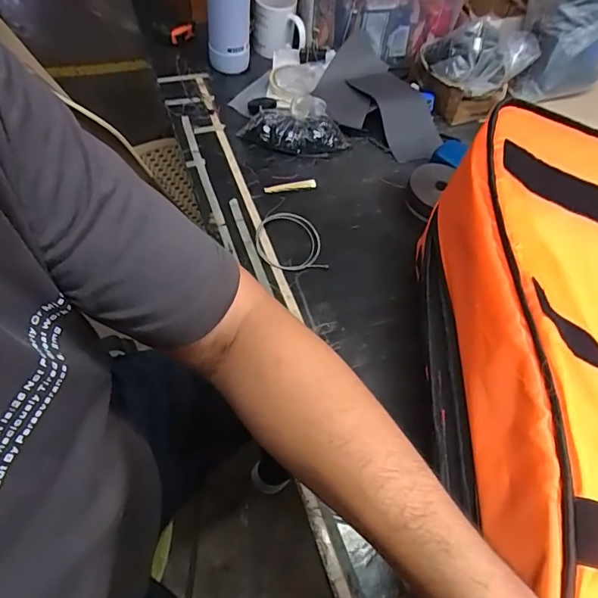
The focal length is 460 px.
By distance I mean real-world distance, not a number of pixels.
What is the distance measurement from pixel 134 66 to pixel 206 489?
2.240 meters

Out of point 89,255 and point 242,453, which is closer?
point 89,255

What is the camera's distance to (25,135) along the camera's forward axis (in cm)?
22.0

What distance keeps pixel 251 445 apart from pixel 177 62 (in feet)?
2.966

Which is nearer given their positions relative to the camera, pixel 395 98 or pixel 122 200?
pixel 122 200

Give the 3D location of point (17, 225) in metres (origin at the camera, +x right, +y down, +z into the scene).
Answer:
(-0.139, -0.036, 0.226)

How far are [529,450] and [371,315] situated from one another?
314 mm

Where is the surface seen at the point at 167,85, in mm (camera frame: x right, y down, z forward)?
(-251, -406, 879)

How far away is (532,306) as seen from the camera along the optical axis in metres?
0.372

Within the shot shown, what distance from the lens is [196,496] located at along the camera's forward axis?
1.137 meters

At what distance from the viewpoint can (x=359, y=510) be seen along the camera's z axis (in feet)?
0.866

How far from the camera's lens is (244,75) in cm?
88.3

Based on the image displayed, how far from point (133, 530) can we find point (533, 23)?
102.8 centimetres

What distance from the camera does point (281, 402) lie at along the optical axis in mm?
292

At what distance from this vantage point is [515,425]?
1.114 feet

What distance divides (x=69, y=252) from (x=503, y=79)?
32.16 inches

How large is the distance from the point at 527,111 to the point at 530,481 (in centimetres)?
38.7

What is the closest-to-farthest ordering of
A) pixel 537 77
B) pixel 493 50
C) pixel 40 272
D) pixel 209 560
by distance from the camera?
pixel 40 272 → pixel 493 50 → pixel 537 77 → pixel 209 560

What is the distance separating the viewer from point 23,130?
219 millimetres

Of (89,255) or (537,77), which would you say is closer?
(89,255)

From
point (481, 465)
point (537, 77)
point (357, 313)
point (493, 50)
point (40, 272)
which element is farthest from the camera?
point (537, 77)

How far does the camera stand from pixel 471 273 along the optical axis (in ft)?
1.416

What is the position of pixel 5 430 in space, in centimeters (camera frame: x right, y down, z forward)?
(-15.5, 6.9, 24.4)
